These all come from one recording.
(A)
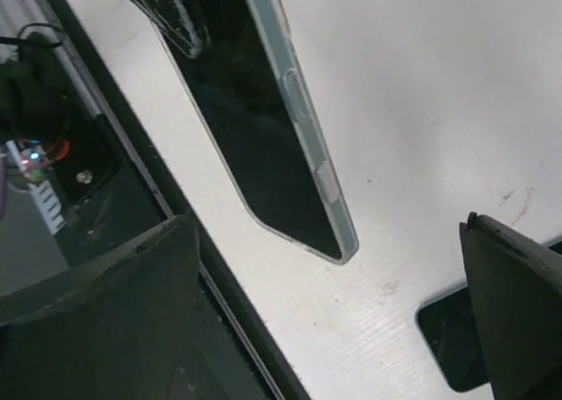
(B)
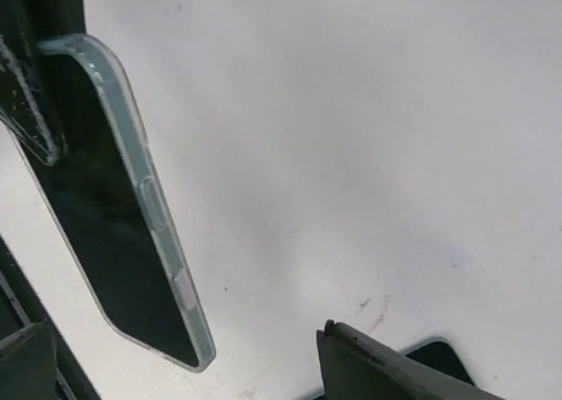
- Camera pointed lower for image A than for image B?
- Yes
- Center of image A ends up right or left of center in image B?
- Left
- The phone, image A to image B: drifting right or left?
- Left
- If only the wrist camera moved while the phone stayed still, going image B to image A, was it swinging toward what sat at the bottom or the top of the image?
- The bottom
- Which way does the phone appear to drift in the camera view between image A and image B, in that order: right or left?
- Left
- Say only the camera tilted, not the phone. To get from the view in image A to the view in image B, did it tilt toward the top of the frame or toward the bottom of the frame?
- Toward the top of the frame
